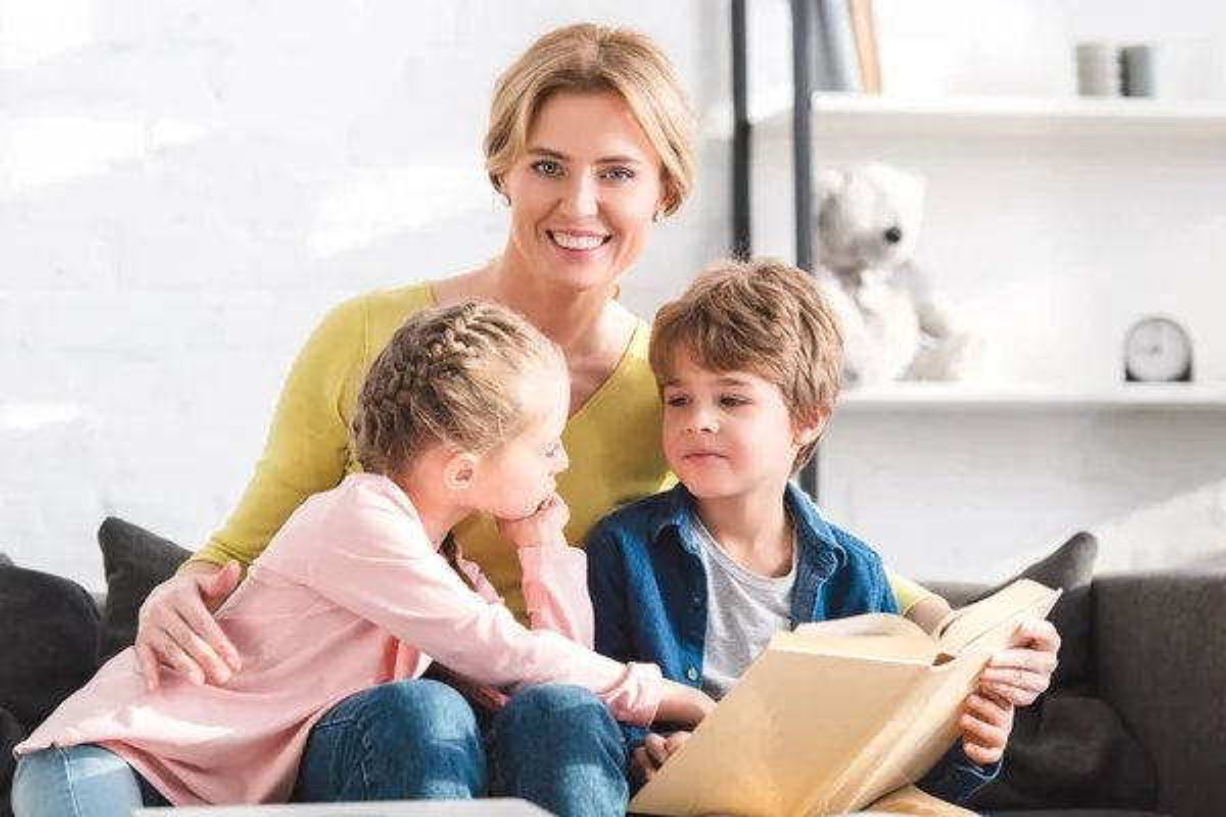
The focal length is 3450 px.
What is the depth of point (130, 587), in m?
4.15
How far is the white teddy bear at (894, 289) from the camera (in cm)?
556.9
